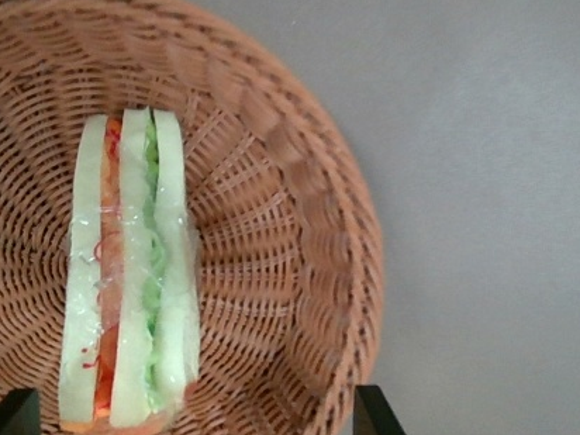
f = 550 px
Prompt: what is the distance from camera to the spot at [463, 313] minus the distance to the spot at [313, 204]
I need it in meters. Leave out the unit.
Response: 0.048

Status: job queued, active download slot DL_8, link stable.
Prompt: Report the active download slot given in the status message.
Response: DL_8

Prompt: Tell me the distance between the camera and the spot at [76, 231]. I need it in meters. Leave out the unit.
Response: 0.229

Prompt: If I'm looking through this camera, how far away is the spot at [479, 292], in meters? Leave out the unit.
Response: 0.321

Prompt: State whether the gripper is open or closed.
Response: Open

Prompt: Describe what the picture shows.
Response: A plastic-wrapped sandwich with green and orange-red fillings lies in a round woven basket on a plain grey surface, with two dark gripper tips at the bottom edge.

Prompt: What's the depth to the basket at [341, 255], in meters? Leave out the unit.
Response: 0.266

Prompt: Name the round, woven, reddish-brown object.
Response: A wicker basket

